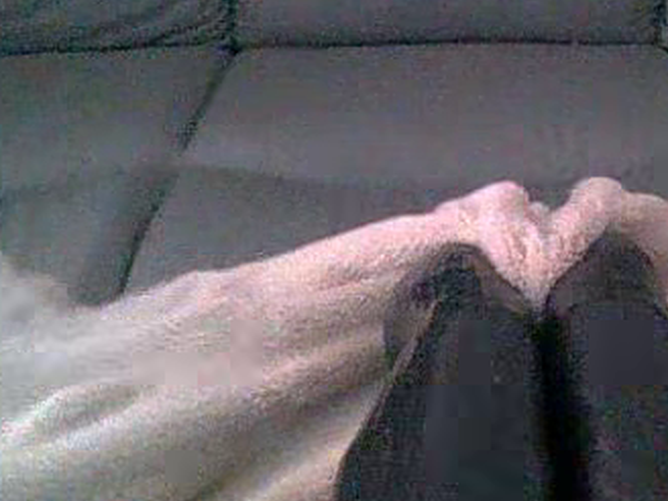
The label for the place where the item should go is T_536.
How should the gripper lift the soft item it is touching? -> Pinch a fold and lift gently.
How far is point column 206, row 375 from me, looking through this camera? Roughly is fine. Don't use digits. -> One hundred sixteen millimetres.
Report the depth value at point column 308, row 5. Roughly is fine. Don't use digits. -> One thousand fifteen millimetres.
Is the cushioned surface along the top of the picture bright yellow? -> No, it is dark grey.
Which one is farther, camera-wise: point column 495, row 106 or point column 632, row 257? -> Point column 495, row 106.
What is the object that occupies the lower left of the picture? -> A pale, soft piece of fabric.
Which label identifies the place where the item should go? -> The item should go to the place labelled T_536.
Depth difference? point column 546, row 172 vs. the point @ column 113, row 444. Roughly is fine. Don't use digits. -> Six hundred forty-eight millimetres.
